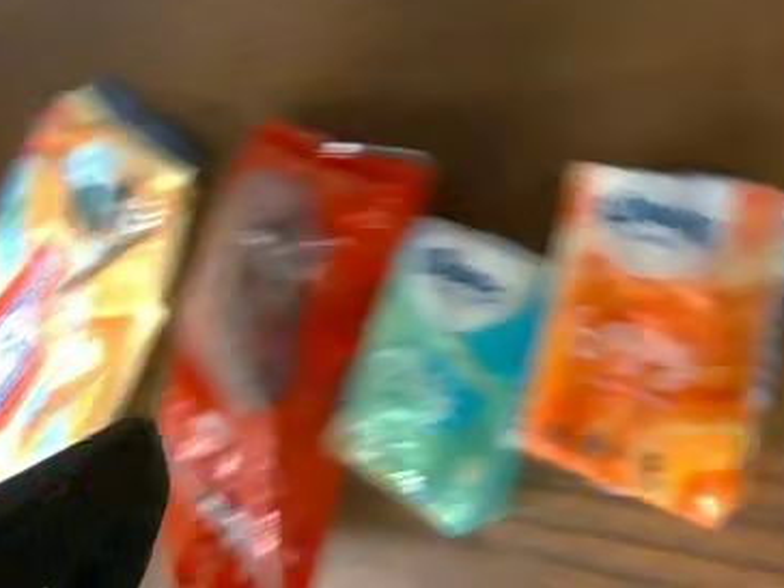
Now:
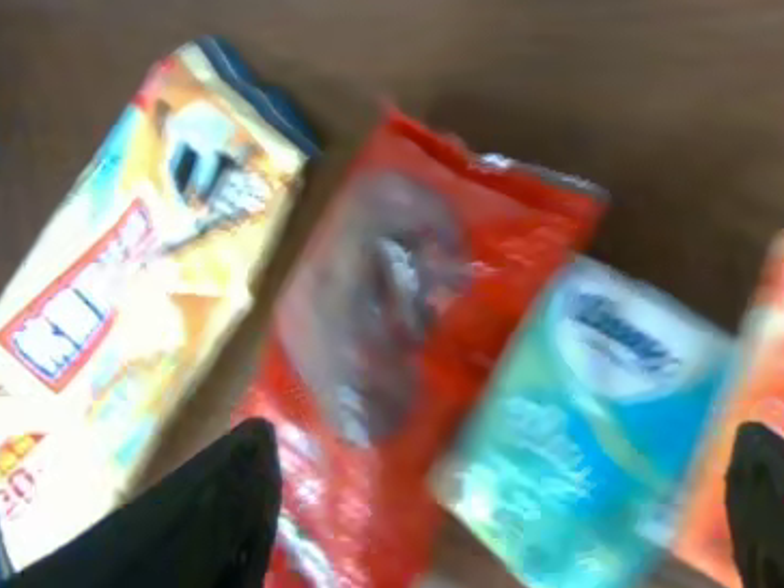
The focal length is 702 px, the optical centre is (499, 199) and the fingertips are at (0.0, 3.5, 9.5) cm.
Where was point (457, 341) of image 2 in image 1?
[332, 308]
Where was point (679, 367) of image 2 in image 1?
[509, 294]
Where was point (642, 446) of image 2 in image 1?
[494, 367]
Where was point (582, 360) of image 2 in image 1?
[435, 305]
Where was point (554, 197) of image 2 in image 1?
[390, 169]
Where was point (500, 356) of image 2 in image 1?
[368, 315]
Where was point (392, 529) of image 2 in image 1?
[298, 482]
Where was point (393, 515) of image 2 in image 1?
[296, 470]
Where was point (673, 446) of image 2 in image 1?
[518, 362]
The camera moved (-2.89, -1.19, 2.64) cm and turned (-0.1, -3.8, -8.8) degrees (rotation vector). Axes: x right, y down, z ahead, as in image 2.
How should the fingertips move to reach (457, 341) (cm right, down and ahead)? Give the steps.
Same point in image 1: (332, 308)
Lens distortion: small
With the camera's turn undone = (332, 308) rotated by (0.1, 3.8, 8.8) degrees = (366, 282)
Parallax in x = 366 - 457 = -91 px
Pixels from centre = 366 - 499 = -133 px
Depth = (focal length × move right - pixels from centre × move ahead) / parallax = (702 × (-2.89) - (-133) × 2.64) / (-91) = (-2028.78 - (-351.12)) / (-91) = -1677.66 / (-91) = 18.4 cm
Right of the camera = (x - centre x) × depth / focal length = (457 - 499) × 18.4 / 702 = -1.1 cm
Down from the camera = (y - centre y) × depth / focal length = (341 - 199) × 18.4 / 702 = 3.7 cm
From the fingertips = (right, down, depth) - fingertips = (-1.1, 3.7, 18.4) - (0.0, 3.5, 9.5) = (-1.1, 0.2, 8.9) cm
If I closed now, would that point be between the fingertips? no
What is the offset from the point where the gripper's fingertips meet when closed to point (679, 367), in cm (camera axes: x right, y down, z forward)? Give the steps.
Same point in image 1: (509, 294)
Lens distortion: small
With the camera's turn undone = (509, 294) rotated by (0.1, 3.8, 8.8) degrees = (541, 297)
Parallax in x = 541 - 679 = -138 px
Pixels from centre = 541 - 499 = 42 px
Depth = (focal length × move right - pixels from centre × move ahead) / parallax = (702 × (-2.89) - 42 × 2.64) / (-138) = (-2028.78 - 110.88) / (-138) = -2139.66 / (-138) = 15.5 cm
Right of the camera = (x - centre x) × depth / focal length = (679 - 499) × 15.5 / 702 = 4.0 cm
Down from the camera = (y - centre y) × depth / focal length = (367 - 199) × 15.5 / 702 = 3.7 cm
From the fingertips = (right, down, depth) - fingertips = (4.0, 3.7, 15.5) - (0.0, 3.5, 9.5) = (4.0, 0.2, 6.0) cm
If I closed now, would that point be between the fingertips? no
